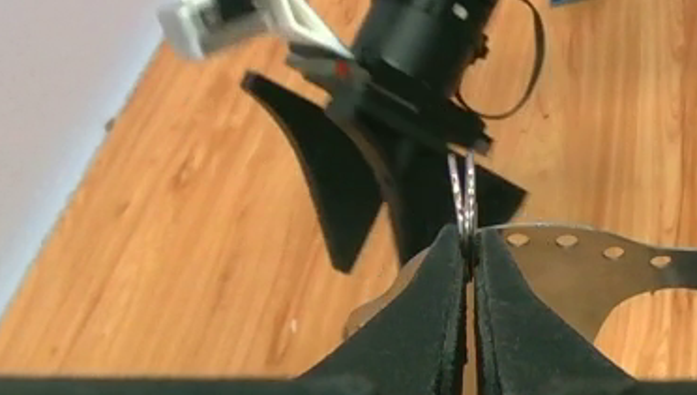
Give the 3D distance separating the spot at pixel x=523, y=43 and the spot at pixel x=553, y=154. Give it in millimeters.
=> Approx. 132 millimeters.
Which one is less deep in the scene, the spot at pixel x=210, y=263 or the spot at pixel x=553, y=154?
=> The spot at pixel x=553, y=154.
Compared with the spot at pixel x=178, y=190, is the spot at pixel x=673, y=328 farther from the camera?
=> No.
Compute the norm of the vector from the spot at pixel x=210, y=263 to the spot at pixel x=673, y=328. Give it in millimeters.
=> Approx. 402 millimeters.
